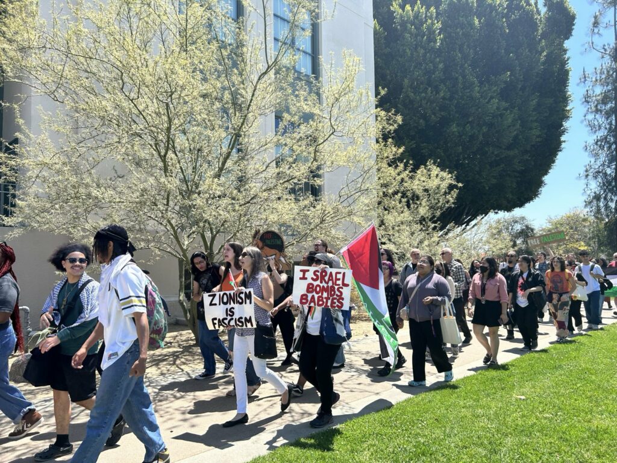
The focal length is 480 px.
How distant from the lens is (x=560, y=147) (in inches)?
1126

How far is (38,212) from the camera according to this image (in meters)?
9.06

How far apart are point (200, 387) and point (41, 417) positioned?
80.9 inches

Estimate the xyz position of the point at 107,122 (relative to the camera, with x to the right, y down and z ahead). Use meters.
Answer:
(-3.54, -1.91, 8.42)

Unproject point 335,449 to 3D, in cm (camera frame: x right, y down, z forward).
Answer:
(24, 194, 425)

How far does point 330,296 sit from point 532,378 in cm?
349

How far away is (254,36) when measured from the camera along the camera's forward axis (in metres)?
10.8

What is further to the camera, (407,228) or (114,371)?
(407,228)

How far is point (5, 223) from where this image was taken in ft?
33.1

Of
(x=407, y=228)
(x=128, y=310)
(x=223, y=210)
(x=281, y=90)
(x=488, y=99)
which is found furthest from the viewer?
(x=488, y=99)

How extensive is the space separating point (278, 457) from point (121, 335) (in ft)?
5.57

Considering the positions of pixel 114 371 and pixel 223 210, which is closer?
pixel 114 371

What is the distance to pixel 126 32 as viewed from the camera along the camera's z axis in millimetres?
8562

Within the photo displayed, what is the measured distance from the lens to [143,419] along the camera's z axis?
3828 mm

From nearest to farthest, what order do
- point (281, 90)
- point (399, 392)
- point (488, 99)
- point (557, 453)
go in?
point (557, 453), point (399, 392), point (281, 90), point (488, 99)

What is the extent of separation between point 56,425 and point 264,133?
976 cm

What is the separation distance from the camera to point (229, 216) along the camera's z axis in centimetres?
848

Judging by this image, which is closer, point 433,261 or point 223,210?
point 433,261

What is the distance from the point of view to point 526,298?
361 inches

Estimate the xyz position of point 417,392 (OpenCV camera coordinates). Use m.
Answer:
(1.41, 2.09, 6.20)

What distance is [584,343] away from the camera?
950 cm

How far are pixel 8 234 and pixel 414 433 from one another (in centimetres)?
921

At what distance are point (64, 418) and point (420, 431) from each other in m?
3.32
